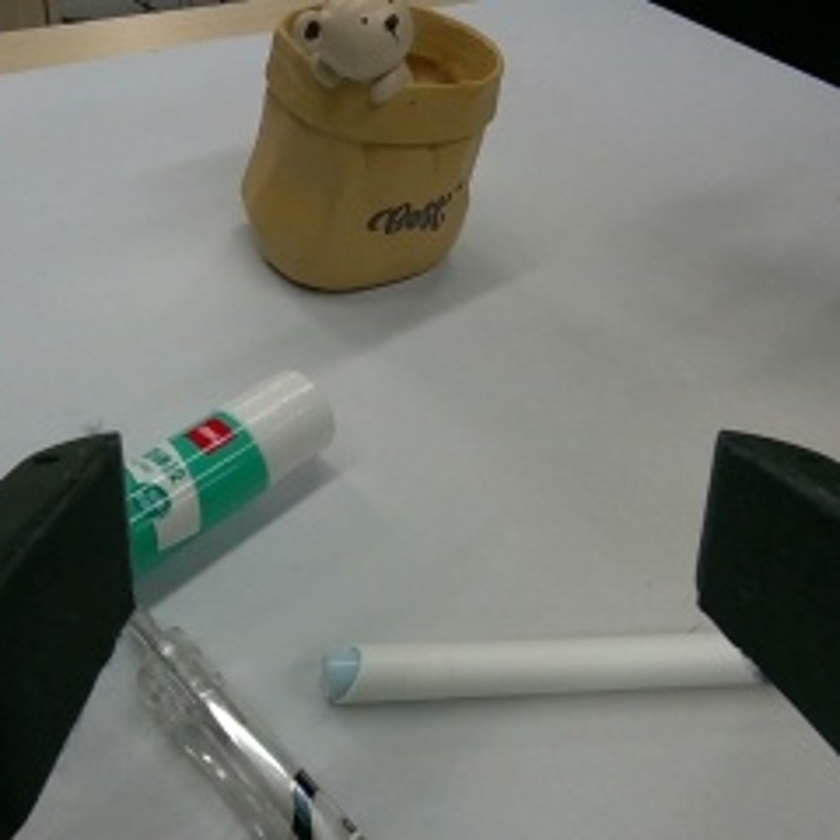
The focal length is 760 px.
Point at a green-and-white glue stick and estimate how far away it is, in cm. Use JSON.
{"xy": [204, 474], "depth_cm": 18.6}
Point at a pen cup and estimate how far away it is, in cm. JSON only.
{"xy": [358, 169], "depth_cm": 24.2}
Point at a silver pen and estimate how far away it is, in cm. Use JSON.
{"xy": [278, 799], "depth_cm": 15.2}
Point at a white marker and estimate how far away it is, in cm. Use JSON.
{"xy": [694, 659], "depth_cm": 18.5}
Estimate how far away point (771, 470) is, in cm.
8.4
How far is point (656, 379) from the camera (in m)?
0.273
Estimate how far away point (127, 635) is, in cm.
17.9
